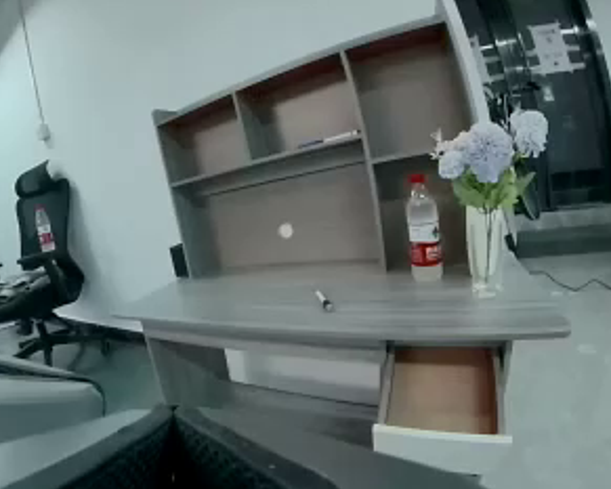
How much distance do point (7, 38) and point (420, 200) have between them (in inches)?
102.24

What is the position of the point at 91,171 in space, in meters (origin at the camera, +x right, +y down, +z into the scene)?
(-1.015, -0.383, 1.283)

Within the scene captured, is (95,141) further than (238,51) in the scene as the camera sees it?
Yes

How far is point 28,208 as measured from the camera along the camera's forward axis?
1350mm

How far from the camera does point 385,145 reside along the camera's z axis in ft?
2.898

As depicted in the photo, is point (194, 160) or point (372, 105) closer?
point (372, 105)

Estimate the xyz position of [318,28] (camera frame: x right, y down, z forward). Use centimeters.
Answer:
(7.6, -61.3, 85.5)

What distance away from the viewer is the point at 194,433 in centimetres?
8.7

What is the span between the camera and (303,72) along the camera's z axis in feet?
2.710

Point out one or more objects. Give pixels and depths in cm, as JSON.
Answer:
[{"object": "drawer", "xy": [444, 395], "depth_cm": 55.8}]

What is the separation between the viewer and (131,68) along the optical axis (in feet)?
3.507

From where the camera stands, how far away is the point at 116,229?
1.309 m

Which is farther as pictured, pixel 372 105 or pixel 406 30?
pixel 372 105

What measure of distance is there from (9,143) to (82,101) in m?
1.031

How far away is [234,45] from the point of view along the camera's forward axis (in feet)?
3.064

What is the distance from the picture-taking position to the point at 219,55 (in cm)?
95.7

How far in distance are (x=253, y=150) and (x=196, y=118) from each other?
0.273m

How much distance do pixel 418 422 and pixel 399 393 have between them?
64 mm
